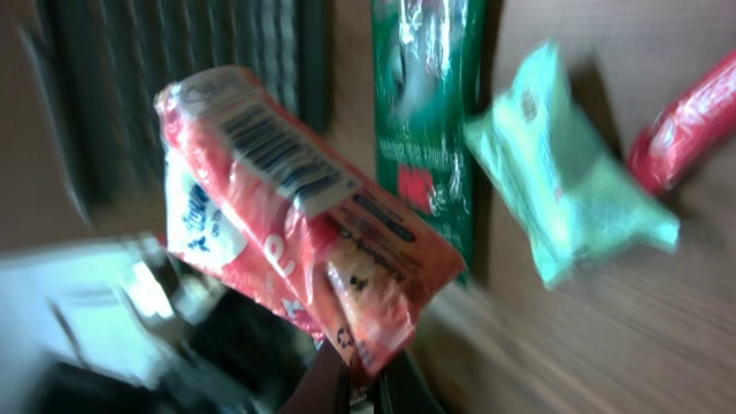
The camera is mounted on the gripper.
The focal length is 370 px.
- Estimate the true distance between point 311,117 and point 52,368. I need it in m.
- About 0.35 meters
- What is the depth value of point 52,368? I need it in m.
- About 0.28 meters
- How far are point 666,113 and point 53,385 from each other? I need it in m.
- About 0.42 meters
- Looking at this photo, what's the depth of point 53,385? I need it in m.
- About 0.27 meters
- How much distance separates the camera from point 370,375? I need it in m.
- About 0.07 meters
